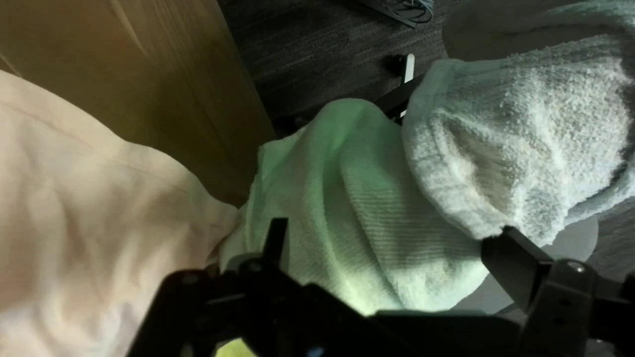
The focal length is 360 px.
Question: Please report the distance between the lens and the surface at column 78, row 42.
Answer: 30.8 centimetres

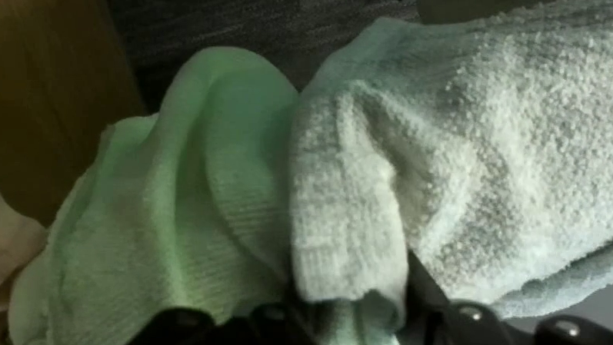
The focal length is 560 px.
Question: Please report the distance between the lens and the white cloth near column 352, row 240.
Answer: 15.8 centimetres

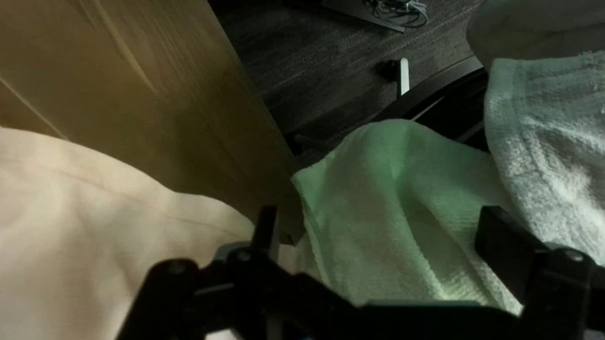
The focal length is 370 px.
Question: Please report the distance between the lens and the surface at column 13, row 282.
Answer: 18.3 centimetres

